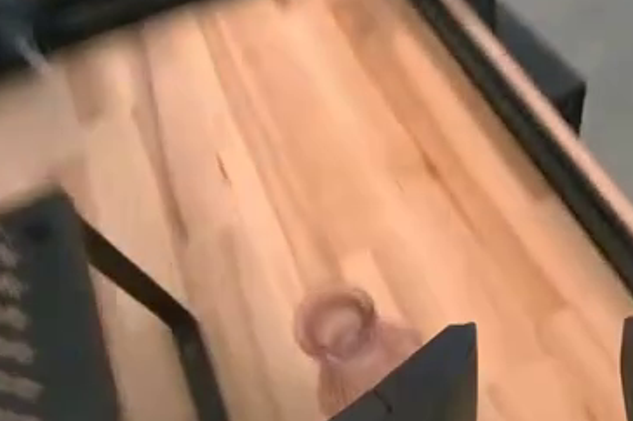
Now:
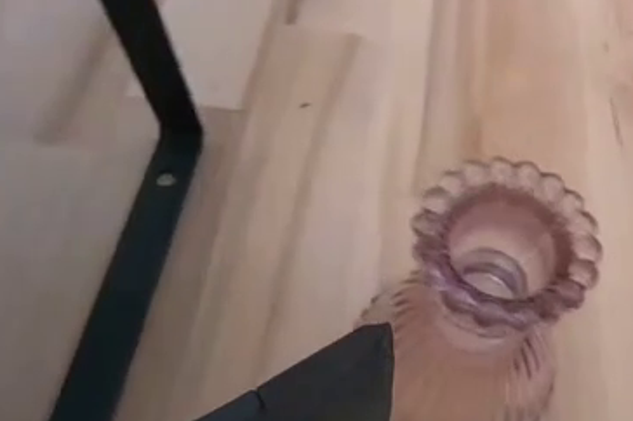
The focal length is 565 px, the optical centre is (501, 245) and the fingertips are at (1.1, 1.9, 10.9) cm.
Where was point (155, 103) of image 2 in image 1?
[156, 312]
